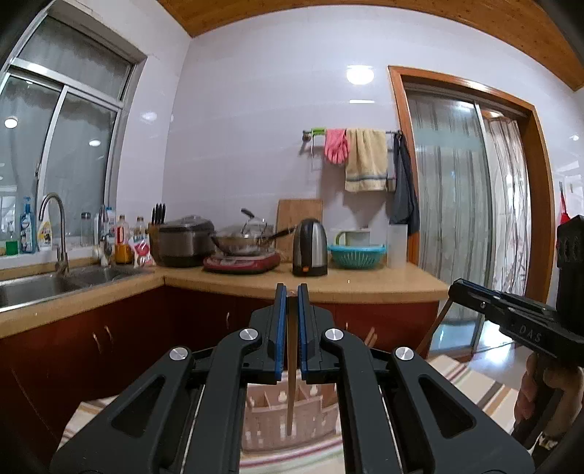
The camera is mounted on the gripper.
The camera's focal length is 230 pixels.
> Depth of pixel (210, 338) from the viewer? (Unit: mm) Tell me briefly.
Around 820mm.
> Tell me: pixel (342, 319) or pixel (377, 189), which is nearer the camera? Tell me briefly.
Pixel (342, 319), by the look of it.
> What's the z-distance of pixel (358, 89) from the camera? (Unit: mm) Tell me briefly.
I'd say 1180mm.
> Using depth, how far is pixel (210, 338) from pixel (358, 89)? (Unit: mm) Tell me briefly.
Best guess: 1607mm.
